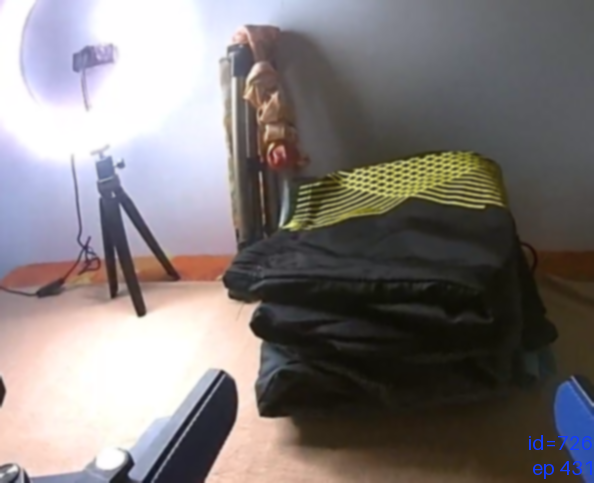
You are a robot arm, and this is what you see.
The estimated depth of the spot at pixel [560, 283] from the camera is 46.2cm.
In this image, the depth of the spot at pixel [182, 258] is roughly 66.0cm.
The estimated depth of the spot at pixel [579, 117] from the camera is 43.1cm.
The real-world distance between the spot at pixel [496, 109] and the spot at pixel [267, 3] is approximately 32.0cm.
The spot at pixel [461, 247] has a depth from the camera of 30.0cm.
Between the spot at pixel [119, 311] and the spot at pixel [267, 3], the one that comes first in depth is the spot at pixel [267, 3].
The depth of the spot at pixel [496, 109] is 46.1cm.
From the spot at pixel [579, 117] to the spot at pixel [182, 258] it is 61.3cm.
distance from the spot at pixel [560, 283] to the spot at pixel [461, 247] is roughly 27.1cm
